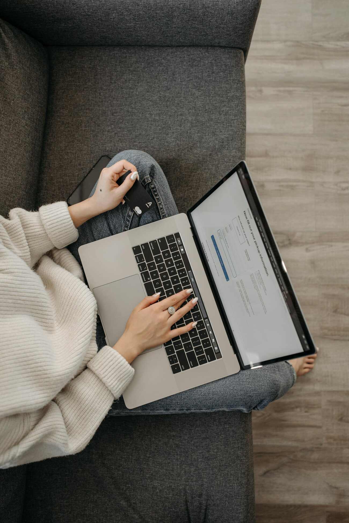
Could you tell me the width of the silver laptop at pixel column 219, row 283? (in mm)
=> 329
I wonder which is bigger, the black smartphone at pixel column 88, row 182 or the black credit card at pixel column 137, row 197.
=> black smartphone
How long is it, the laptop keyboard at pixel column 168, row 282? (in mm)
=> 274
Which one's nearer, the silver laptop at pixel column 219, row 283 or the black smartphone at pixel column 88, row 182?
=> silver laptop
